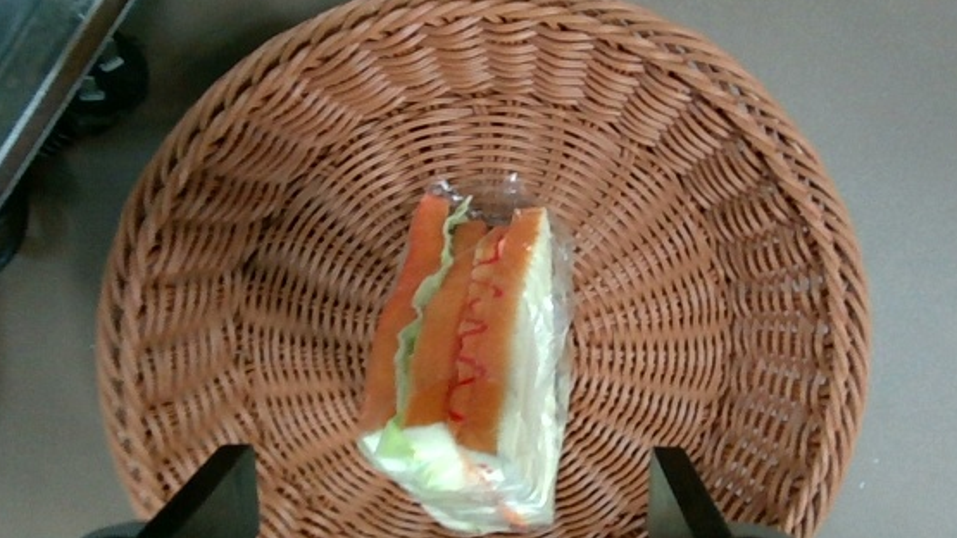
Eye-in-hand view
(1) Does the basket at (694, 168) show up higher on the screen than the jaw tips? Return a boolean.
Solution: True.
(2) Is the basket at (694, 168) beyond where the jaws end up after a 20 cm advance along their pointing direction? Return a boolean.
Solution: False
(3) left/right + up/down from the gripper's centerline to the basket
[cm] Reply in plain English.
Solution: To point right at the basket, I need to shift 8.9 cm right and 6.5 cm up.
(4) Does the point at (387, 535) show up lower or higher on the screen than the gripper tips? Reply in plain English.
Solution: The point at (387, 535) is lower in the 2D image.
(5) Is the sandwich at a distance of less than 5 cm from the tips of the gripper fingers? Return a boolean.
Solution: True
